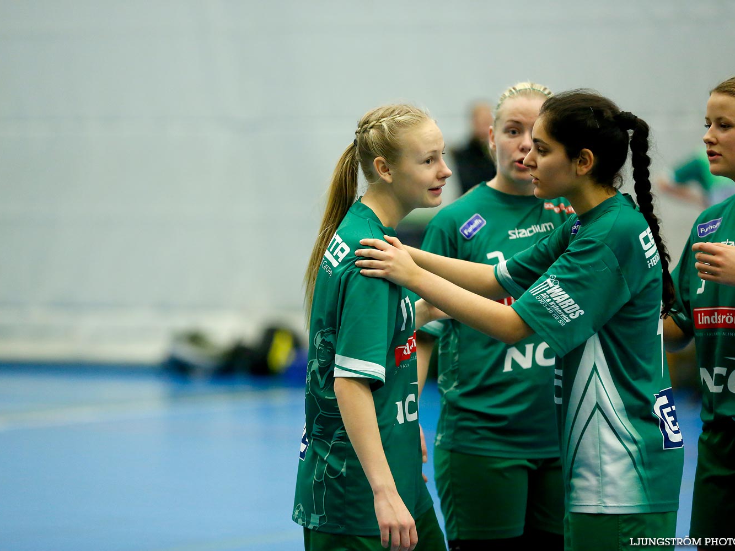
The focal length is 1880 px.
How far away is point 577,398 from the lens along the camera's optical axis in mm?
5121

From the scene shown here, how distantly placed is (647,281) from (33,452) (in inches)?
393

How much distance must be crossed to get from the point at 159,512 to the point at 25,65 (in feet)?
47.6

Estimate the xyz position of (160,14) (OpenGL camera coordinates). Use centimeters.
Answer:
(-258, 326, -2342)

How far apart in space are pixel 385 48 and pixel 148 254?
4.14 metres

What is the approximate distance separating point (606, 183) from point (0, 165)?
66.4 ft

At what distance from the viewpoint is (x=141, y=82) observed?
77.7 ft

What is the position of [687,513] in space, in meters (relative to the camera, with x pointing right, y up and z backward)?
(1.73, -1.28, -10.11)

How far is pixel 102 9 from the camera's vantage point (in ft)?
78.0

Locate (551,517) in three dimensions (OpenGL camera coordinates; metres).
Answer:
(0.65, -0.86, -6.65)

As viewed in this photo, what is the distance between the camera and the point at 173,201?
23533mm

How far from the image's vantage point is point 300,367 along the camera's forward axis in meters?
20.7

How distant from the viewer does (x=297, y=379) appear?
68.2ft

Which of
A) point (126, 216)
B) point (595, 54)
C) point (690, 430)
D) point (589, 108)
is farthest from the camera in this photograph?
point (126, 216)

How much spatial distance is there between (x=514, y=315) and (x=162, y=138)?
1880 cm

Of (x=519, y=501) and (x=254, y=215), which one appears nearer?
(x=519, y=501)

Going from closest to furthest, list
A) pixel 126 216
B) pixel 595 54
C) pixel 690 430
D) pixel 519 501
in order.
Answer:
pixel 519 501, pixel 690 430, pixel 595 54, pixel 126 216

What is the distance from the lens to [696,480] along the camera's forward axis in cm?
608

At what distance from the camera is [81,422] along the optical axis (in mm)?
16690

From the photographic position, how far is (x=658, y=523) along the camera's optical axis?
5.04 metres

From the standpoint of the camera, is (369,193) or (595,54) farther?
(595,54)

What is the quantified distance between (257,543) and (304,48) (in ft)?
44.4
